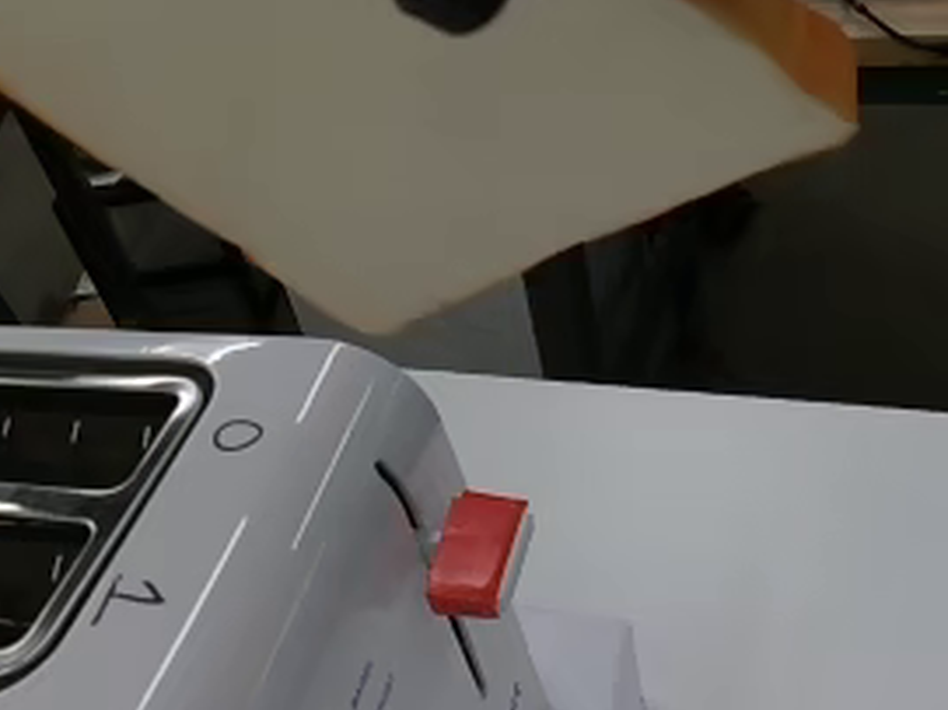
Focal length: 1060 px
In the real world, how wide is the red lever? Round it.
0.02 meters
What's the range from the camera to the red lever?
Options: 0.14 meters | 0.28 meters
0.28 meters
